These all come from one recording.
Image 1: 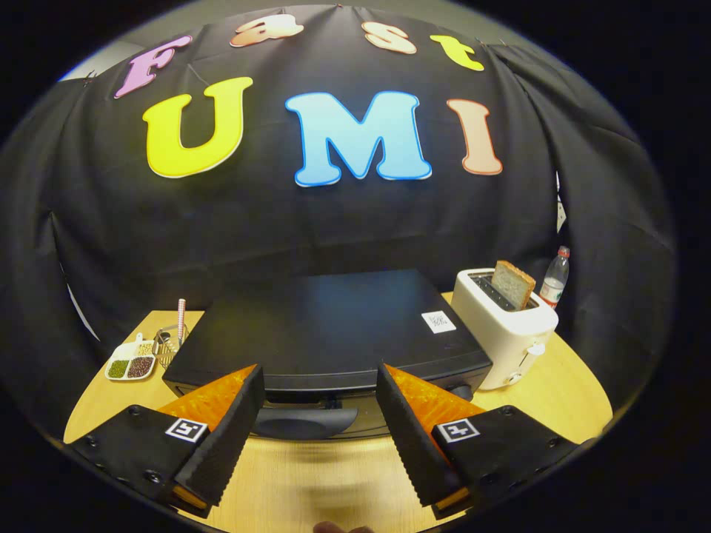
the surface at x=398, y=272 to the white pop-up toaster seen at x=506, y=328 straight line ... 20.2 cm
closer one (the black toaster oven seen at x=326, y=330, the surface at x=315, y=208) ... the black toaster oven seen at x=326, y=330
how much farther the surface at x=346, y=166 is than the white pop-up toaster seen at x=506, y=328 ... 25.1 cm
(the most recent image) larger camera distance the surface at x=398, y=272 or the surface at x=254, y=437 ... the surface at x=398, y=272
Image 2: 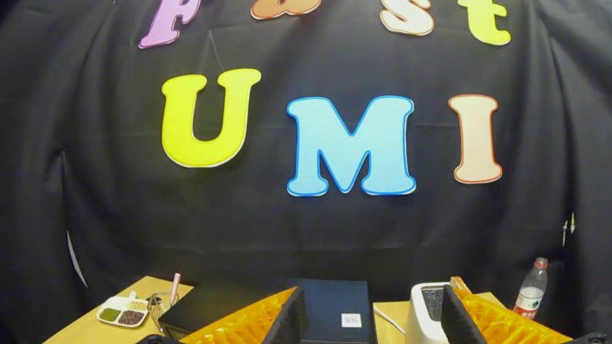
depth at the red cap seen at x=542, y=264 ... 42.7 cm
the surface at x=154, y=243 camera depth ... 80.0 cm
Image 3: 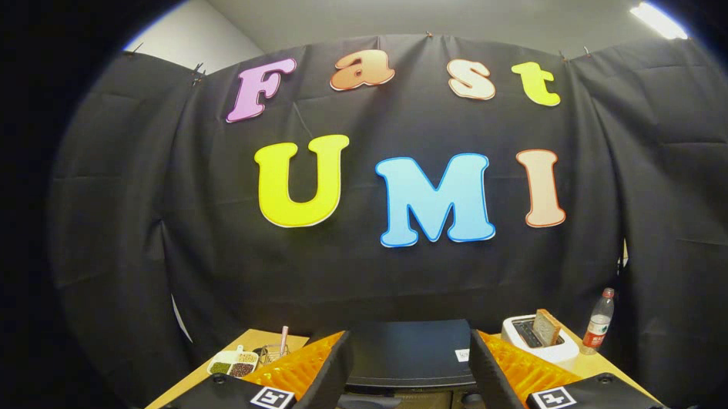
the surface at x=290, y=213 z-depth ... 73.1 cm
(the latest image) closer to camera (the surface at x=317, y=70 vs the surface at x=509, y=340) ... the surface at x=509, y=340
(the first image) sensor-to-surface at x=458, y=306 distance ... 41.9 cm
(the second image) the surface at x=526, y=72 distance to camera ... 69.8 cm
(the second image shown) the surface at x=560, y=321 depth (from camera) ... 47.3 cm
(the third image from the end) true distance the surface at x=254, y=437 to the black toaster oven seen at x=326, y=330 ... 23.0 cm
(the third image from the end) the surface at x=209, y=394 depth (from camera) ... 8.4 cm
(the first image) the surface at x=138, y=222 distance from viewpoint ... 42.0 cm
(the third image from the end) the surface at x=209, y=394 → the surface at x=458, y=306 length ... 42.8 cm
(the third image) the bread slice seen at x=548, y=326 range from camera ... 32.9 cm
